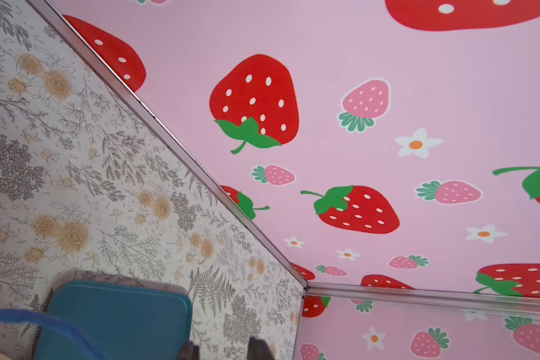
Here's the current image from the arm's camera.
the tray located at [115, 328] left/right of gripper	left
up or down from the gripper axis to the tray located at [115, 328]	down
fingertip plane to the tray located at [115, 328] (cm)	24.4
